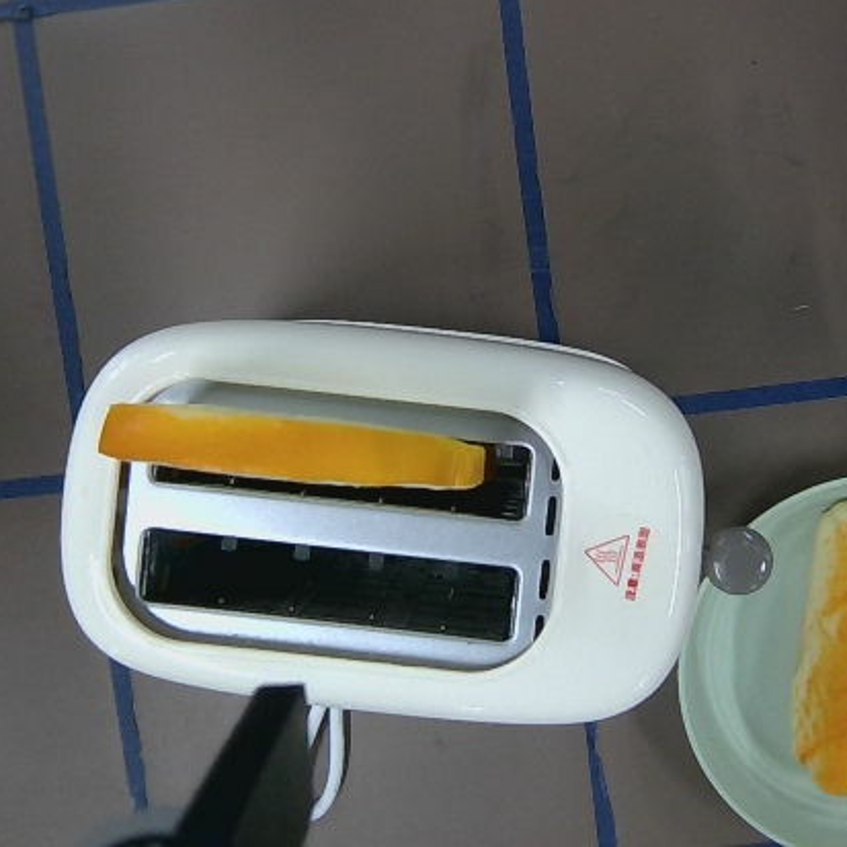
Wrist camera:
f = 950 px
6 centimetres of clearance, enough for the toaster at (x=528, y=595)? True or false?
False
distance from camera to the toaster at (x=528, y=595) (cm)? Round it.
33 centimetres
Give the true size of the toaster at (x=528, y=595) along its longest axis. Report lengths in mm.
219 millimetres
